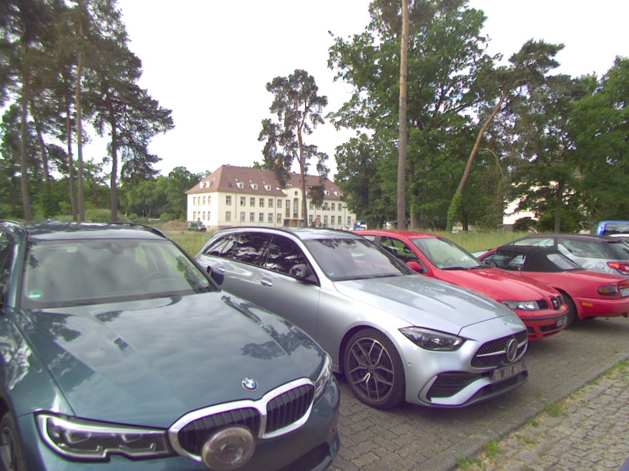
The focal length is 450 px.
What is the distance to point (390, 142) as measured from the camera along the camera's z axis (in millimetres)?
48460

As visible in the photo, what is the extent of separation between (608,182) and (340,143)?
39953 mm

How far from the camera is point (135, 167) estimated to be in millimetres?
44743

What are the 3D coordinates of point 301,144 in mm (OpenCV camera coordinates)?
(-1792, -11596, 58559)

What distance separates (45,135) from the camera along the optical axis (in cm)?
4762

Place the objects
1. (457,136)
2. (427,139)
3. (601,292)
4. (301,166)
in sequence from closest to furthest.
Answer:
(601,292), (427,139), (457,136), (301,166)

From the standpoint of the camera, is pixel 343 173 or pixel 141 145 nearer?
pixel 141 145

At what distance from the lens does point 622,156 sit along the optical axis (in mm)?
62742

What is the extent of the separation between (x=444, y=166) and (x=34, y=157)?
145 feet

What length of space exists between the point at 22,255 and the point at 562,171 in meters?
57.1

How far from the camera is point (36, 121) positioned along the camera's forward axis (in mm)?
39988

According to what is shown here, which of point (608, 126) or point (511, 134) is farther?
point (608, 126)

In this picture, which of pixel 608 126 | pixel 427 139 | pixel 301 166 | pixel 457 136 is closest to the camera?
pixel 427 139

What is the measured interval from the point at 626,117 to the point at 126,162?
6099cm

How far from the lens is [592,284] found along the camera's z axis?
6.94 m

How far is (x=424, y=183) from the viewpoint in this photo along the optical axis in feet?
160

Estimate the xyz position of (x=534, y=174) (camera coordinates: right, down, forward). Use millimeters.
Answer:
(26105, -7015, 54250)

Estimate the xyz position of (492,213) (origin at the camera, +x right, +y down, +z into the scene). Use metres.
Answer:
(17.78, -2.12, 45.47)

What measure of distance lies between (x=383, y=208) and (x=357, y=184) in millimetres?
6302

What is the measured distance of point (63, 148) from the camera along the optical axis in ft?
153

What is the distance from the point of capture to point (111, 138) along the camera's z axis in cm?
4088

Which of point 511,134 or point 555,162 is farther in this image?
point 555,162

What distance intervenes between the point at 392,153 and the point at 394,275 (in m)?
47.4
